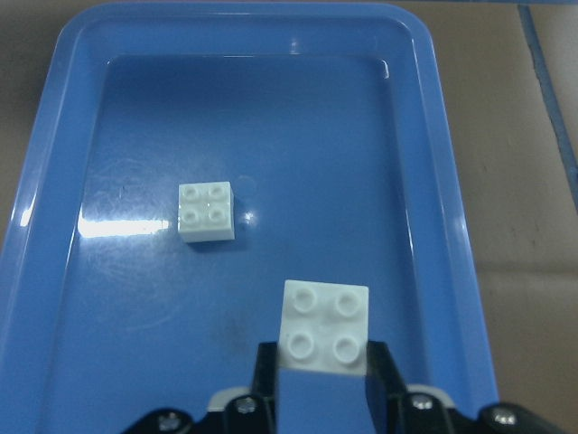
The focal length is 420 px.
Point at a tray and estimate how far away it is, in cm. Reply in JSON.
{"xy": [303, 104], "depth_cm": 30.8}
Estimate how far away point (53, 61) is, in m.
0.28
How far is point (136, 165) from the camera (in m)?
0.29
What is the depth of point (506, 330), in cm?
24.6
